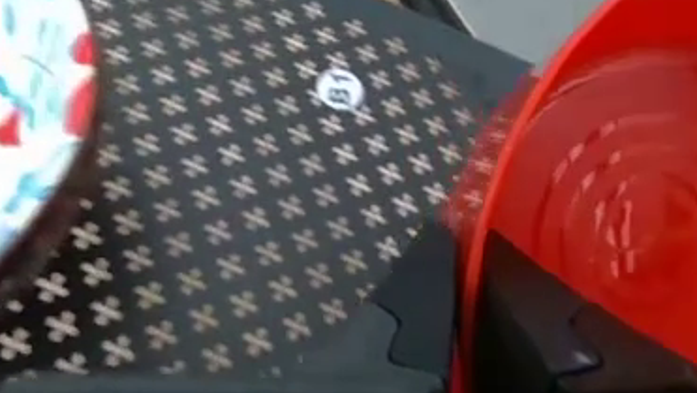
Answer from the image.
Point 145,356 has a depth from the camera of 16.7 centimeters.
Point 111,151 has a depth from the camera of 18.8 centimeters.
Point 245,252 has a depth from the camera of 18.2 centimeters.
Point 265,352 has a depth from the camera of 17.2 centimeters.
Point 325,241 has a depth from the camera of 18.7 centimeters.
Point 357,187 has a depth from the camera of 19.6 centimeters.
